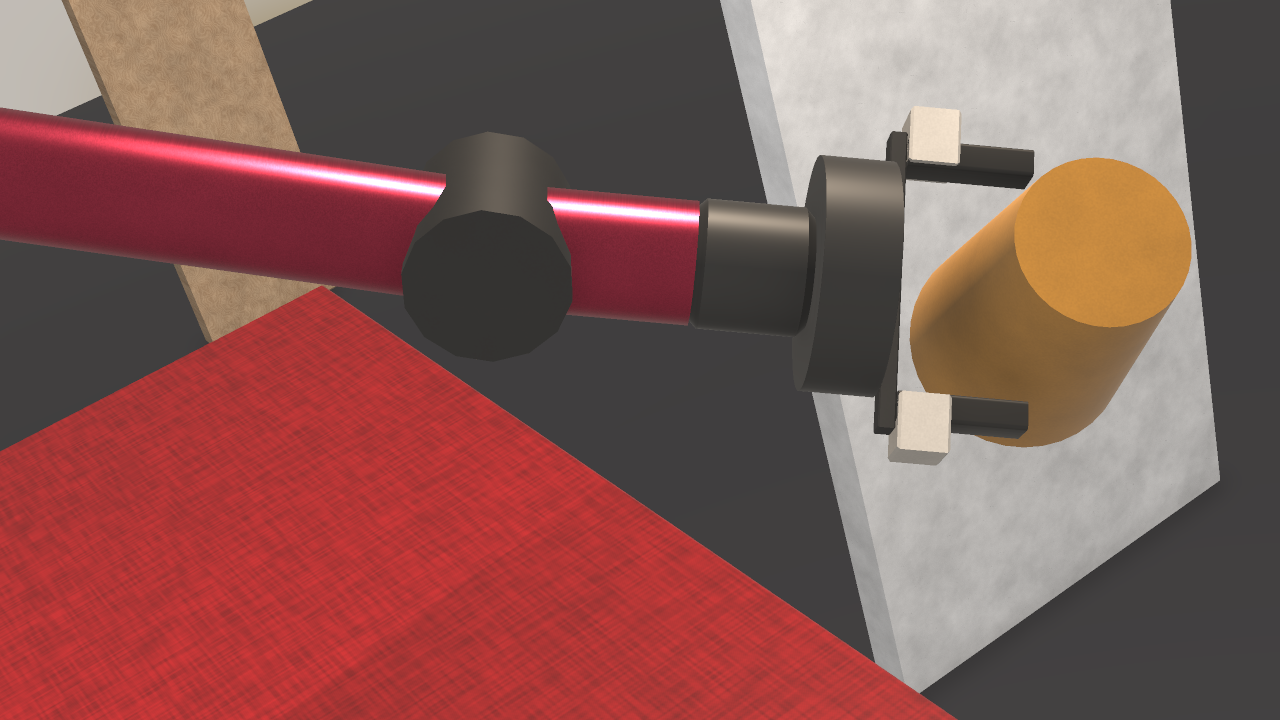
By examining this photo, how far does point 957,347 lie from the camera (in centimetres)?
66.5

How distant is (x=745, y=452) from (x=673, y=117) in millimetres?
1259

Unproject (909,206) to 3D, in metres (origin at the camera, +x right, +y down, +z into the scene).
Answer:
(0.288, -0.164, 2.028)

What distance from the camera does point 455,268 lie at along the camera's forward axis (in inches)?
24.48

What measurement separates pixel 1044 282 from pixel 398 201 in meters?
0.211

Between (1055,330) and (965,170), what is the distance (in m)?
0.082

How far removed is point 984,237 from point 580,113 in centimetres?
344.2

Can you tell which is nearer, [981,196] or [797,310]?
[797,310]

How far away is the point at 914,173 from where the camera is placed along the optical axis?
66.8 centimetres

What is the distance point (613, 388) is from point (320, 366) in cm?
161.1

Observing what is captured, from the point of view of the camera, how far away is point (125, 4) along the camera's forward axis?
321.9cm

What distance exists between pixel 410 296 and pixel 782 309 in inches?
4.89

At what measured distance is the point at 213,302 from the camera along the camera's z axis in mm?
3485

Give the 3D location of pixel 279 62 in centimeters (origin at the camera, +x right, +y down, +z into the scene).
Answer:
(-90.7, -74.8, 476.9)

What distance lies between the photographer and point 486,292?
0.627 m

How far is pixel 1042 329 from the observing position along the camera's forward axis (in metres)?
0.610

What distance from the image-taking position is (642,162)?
3.758 m

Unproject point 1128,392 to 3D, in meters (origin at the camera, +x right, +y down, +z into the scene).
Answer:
(0.601, 0.040, 2.332)

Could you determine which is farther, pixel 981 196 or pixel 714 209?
pixel 981 196

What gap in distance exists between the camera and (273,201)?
61.9 cm
